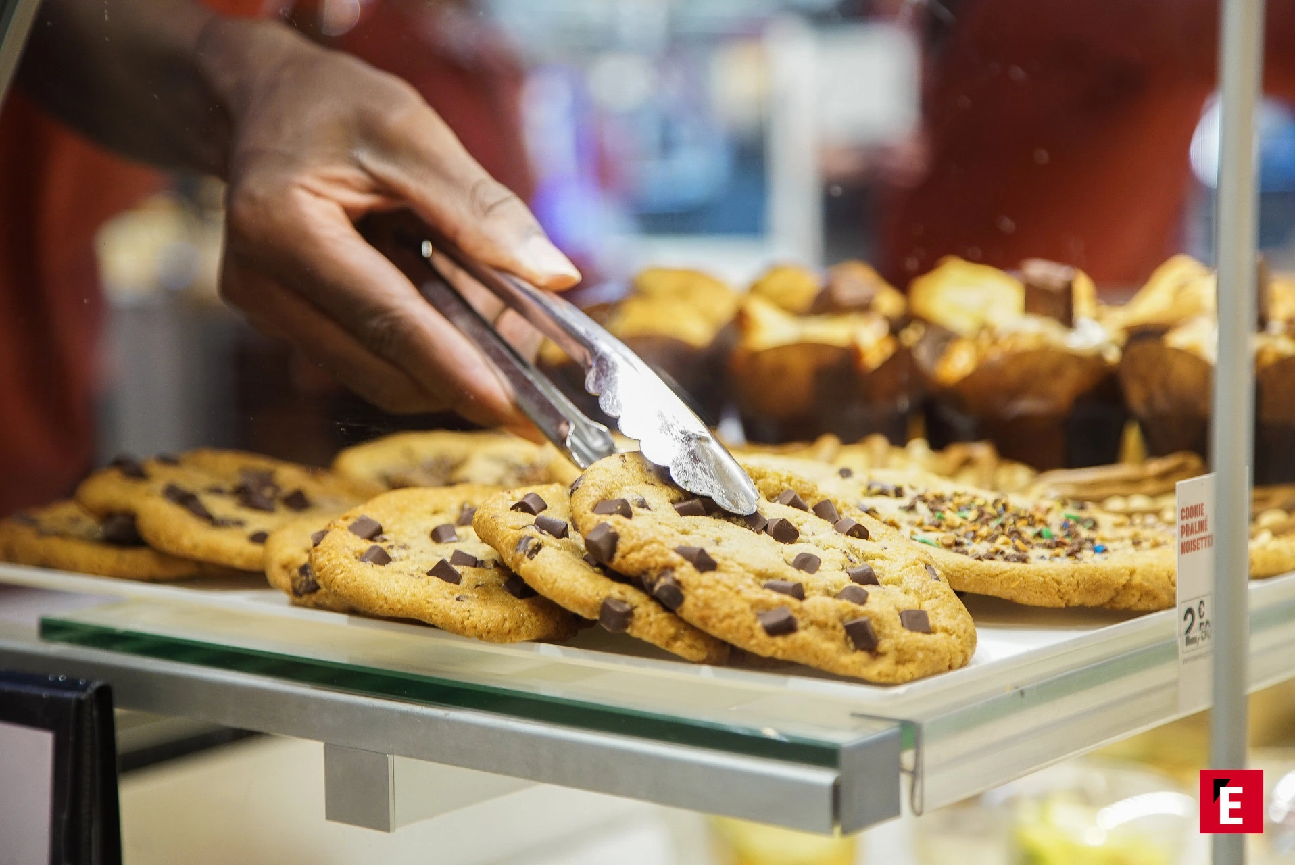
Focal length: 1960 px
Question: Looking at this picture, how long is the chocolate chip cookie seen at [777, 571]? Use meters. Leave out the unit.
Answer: 0.095

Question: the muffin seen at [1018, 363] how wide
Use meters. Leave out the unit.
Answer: 0.085

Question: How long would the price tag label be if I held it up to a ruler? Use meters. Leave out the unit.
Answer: 0.056

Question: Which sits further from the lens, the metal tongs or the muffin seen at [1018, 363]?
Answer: muffin

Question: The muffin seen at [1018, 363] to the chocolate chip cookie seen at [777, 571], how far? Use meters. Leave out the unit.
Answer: 0.216

